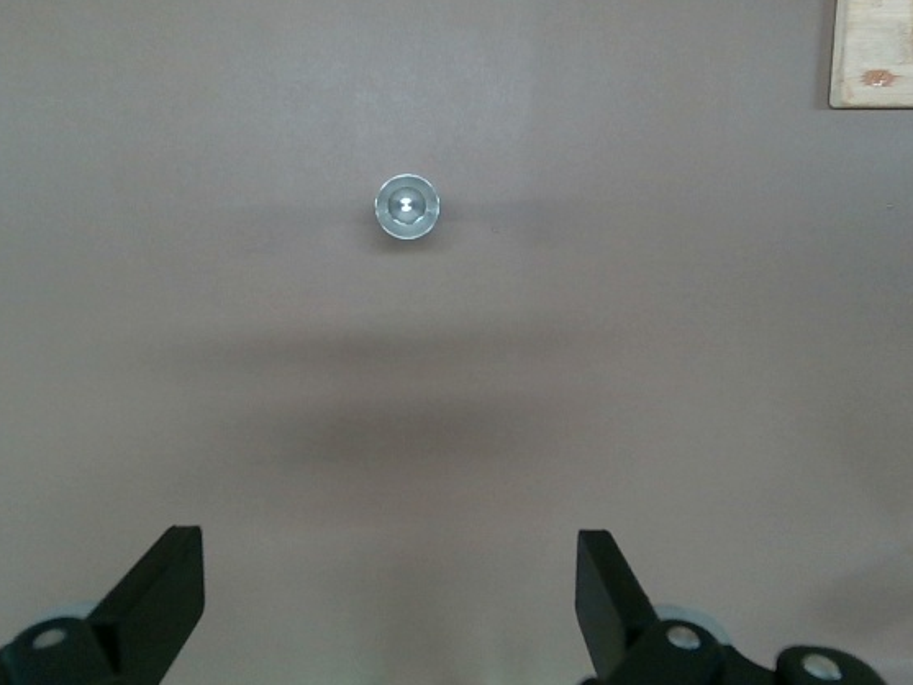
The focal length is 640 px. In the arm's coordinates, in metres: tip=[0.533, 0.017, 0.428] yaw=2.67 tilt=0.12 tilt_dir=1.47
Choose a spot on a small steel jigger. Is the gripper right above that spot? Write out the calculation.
Small steel jigger: pixel (408, 207)
Going straight down, the gripper lands at: (402, 274)
Error right in the image: about 0.008 m
Error up in the image: about 0.061 m
Image right, in the arm's axes = (cos(yaw), sin(yaw)) = (cos(2.67), sin(2.67)) = (-0.891, 0.454)
Image up, in the arm's axes = (-sin(yaw), cos(yaw)) = (-0.454, -0.891)
Move = error right * image right + error up * image up = 0.008 * (-0.891, 0.454) + 0.061 * (-0.454, -0.891) = (-0.035, -0.051) m
Goal = tip + move = (0.533, 0.017) + (-0.035, -0.051) = (0.498, -0.034) m
Distance to move = sqrt((-0.035)^2 + (-0.051)^2) = 0.062 m
Lined up (within 0.02 m)? 0.062 >= 0.02, so no
